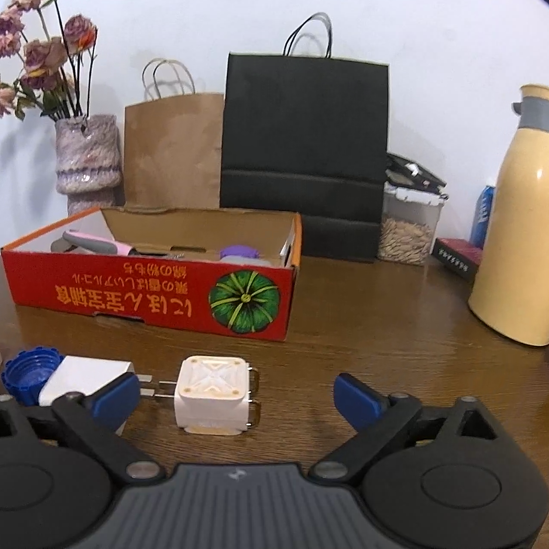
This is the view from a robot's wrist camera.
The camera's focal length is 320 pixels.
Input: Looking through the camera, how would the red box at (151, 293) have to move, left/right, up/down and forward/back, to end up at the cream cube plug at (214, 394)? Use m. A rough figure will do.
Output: 0.06 m to the right, 0.06 m down, 0.10 m back
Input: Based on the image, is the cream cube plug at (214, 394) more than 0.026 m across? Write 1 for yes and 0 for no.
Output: 1
